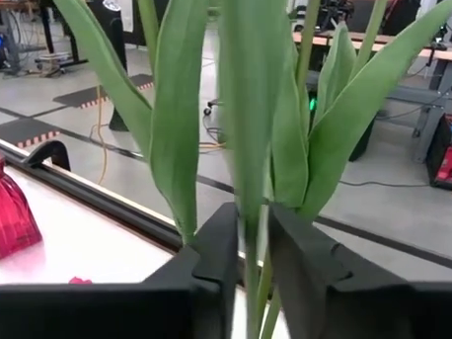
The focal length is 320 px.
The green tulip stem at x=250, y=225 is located 5 millimeters from the end effector's fingertips.
